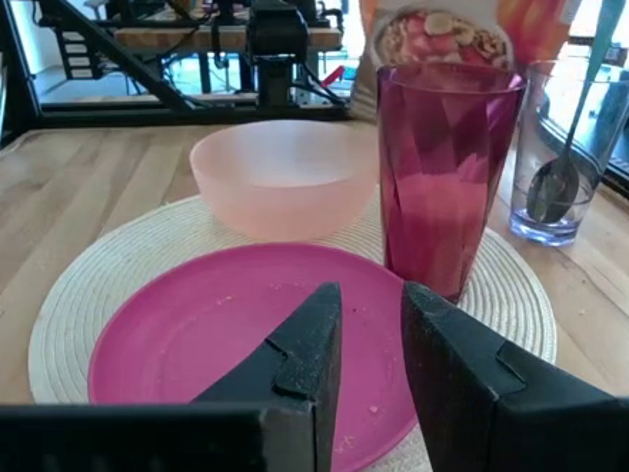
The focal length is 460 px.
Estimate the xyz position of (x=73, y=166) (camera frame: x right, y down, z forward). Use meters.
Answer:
(-0.299, -0.086, 0.593)

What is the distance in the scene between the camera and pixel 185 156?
2.037ft

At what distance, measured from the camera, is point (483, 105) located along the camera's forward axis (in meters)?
0.251

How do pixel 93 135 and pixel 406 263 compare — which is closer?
pixel 406 263

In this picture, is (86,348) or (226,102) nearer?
(86,348)

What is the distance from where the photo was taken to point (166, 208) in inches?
18.91

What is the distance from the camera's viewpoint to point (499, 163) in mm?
282

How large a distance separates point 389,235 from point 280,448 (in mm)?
295

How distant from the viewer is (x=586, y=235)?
0.420 meters

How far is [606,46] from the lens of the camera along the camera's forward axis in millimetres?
369

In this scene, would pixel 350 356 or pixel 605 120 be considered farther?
pixel 605 120

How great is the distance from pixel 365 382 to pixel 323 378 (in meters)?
0.216

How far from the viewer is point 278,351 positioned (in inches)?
2.85

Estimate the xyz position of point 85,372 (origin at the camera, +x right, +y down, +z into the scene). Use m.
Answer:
(-0.138, 0.082, 0.289)

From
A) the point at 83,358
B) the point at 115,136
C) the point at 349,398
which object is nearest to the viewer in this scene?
the point at 349,398

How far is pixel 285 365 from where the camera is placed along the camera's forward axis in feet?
0.221

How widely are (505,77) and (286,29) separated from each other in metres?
0.441

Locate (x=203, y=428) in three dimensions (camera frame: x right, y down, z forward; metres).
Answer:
(-0.008, 0.014, 0.035)

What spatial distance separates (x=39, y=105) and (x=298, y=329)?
0.803 m

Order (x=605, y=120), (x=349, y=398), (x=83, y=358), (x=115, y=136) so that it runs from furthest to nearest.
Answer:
(x=115, y=136)
(x=605, y=120)
(x=83, y=358)
(x=349, y=398)

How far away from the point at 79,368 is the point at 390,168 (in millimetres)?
229

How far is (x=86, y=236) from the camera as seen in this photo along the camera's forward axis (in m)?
0.440

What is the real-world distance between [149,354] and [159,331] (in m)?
0.019
